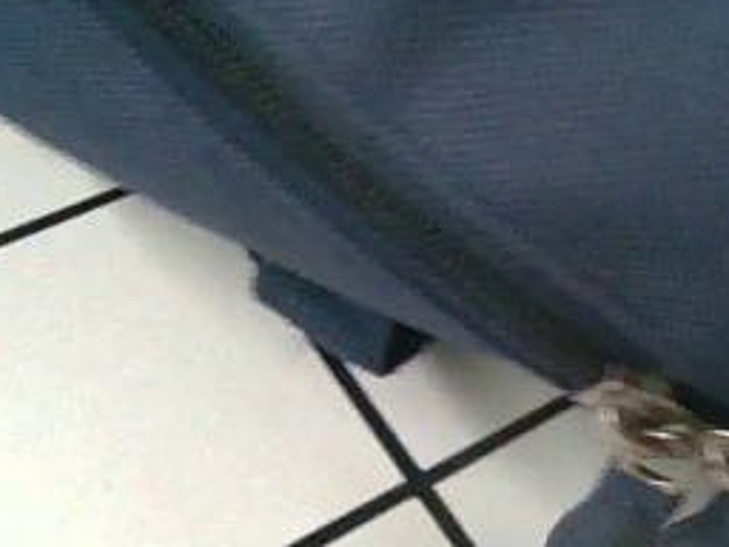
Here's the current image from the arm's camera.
At what distance from the camera does the spot at (345, 514) appear? -> 8.6 inches
ok so the white tiles at (126, 431) and the spot at (371, 237), which one is further away from the camera in this shot -> the white tiles at (126, 431)
how far away is the spot at (203, 9) from the camera in this shot -> 5.1 inches
The spot at (533, 366) — depth? -> 5.2 inches
Given the spot at (465, 200) and the spot at (195, 243), return the one farther from the camera. -> the spot at (195, 243)
Give an estimate of the distance between the spot at (371, 237) and the white tiles at (126, 431). -> 4.5 inches
